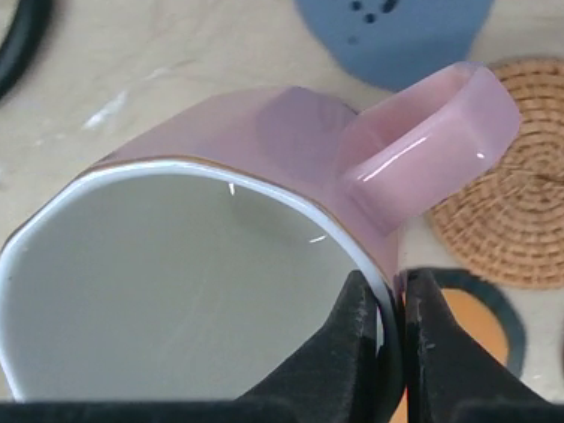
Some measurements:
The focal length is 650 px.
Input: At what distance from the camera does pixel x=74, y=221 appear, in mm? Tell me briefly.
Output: The distance between the lens and pixel x=74, y=221 is 141 millimeters.
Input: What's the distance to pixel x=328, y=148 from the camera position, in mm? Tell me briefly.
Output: The range from the camera to pixel x=328, y=148 is 137 millimeters.
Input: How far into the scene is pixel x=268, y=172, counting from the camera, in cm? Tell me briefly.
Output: The distance from the camera to pixel x=268, y=172 is 11.9 centimeters.
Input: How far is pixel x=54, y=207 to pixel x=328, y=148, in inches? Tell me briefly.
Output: distance from pixel x=54, y=207 to pixel x=328, y=148 is roughly 2.1 inches
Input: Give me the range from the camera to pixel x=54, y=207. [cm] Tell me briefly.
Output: The camera is separated from pixel x=54, y=207 by 12.7 centimeters.
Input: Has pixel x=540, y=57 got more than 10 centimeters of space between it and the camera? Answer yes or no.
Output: yes
